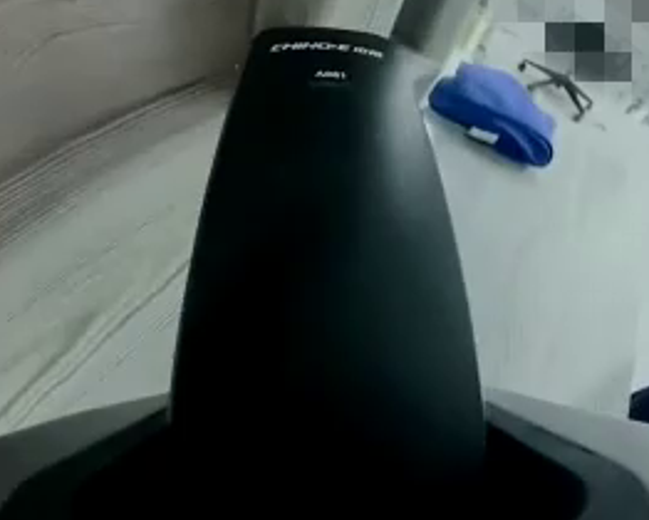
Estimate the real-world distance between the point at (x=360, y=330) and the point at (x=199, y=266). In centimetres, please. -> 3.9 cm
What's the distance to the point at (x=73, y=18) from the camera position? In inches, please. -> 6.9 in
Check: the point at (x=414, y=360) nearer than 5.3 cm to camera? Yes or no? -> no
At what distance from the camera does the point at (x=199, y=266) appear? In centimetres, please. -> 8.4 cm
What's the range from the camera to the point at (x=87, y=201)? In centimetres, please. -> 20.8 cm
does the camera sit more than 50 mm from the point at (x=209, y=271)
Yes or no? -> yes
